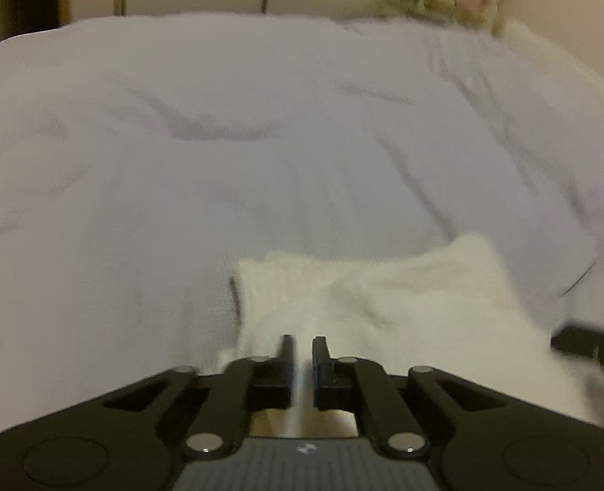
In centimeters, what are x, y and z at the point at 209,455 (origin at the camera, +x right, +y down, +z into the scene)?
(-1.9, 4.1, 5.8)

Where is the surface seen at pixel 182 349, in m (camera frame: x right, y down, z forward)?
(-0.075, 0.064, 0.201)

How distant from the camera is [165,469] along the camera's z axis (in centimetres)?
5.1

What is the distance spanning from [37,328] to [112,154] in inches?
7.40

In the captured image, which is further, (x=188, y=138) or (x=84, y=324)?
(x=188, y=138)

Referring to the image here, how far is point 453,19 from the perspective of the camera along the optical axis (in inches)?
62.36

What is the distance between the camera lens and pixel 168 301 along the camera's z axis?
0.717 ft

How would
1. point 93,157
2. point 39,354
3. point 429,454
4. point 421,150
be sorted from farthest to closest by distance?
1. point 421,150
2. point 93,157
3. point 39,354
4. point 429,454

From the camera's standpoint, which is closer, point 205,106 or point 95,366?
point 95,366

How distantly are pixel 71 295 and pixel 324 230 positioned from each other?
212 millimetres

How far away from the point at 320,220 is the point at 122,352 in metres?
0.201

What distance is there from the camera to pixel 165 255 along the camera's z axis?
0.241 m

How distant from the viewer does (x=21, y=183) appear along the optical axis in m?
0.243

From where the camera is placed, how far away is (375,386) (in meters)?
0.085

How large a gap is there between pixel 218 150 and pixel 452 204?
0.891ft

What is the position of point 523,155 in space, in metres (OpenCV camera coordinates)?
(0.409, -0.175, 0.534)

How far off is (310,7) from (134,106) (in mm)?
1961

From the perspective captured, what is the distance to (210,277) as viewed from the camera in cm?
24.1

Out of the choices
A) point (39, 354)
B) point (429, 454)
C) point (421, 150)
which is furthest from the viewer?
point (421, 150)

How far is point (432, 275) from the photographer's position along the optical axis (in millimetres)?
211

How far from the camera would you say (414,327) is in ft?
0.578

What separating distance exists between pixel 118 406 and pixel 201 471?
3.6cm

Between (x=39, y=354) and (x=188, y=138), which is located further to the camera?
(x=188, y=138)
